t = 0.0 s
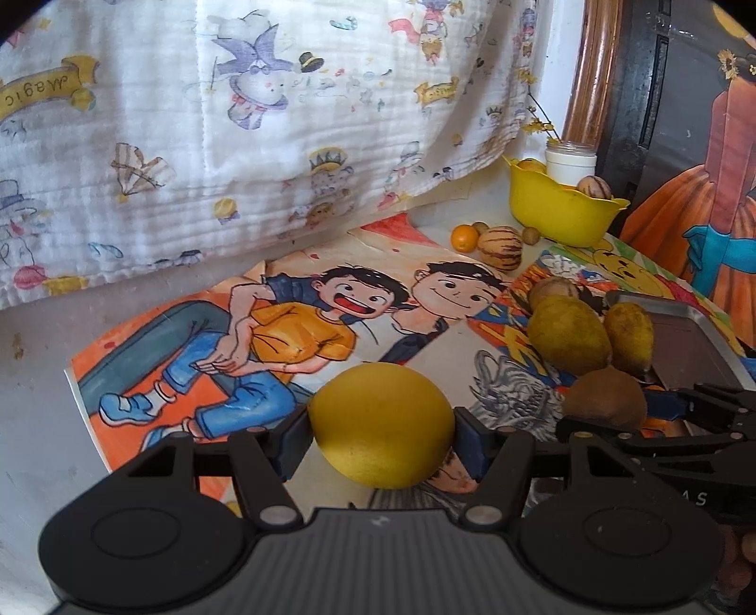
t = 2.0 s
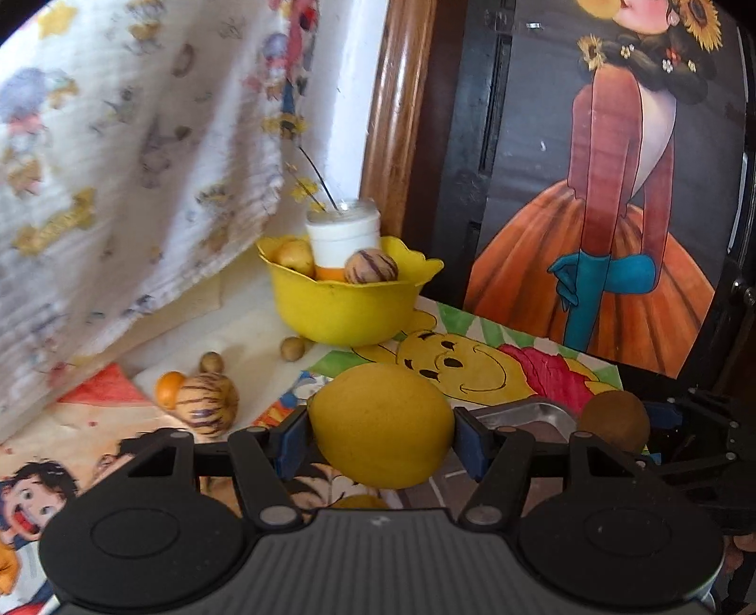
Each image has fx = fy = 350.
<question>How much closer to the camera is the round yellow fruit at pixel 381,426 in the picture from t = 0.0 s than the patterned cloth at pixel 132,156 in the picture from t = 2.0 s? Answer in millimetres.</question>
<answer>70</answer>
